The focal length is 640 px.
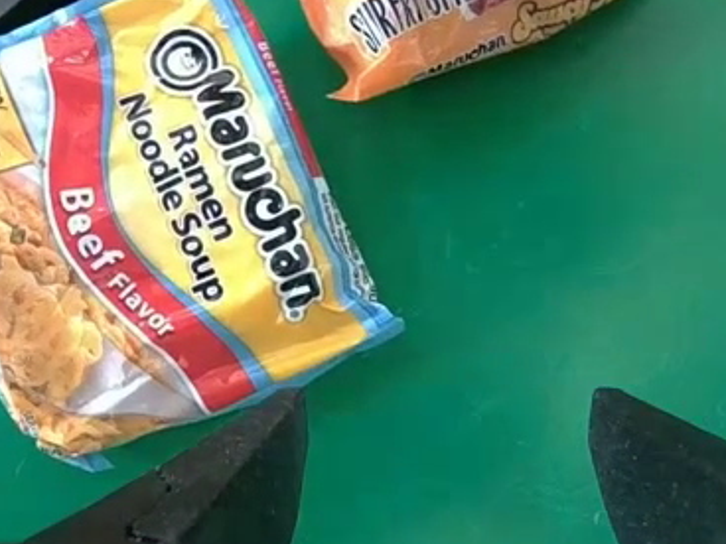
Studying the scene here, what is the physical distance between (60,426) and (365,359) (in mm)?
93

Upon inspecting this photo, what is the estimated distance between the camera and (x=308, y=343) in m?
0.195

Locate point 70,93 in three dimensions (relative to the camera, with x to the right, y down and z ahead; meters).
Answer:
(-0.087, -0.053, 0.195)

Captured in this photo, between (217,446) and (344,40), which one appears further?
(344,40)

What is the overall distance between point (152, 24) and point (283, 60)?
46mm

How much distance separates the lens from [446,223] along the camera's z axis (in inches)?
8.58

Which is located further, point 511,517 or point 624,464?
point 511,517

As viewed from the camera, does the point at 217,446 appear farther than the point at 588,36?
No

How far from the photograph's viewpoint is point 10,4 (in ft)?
0.728

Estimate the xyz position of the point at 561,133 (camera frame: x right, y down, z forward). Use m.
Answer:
(0.070, -0.048, 0.223)

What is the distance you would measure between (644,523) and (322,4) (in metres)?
0.174

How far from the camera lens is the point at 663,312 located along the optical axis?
211 millimetres

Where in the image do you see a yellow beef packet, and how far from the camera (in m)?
(131, 219), 0.189 m

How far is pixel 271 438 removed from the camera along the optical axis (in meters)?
0.084

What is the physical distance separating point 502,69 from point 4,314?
17.8cm

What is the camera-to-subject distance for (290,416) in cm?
9.3

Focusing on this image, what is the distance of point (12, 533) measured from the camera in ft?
0.670

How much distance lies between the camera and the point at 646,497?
83mm
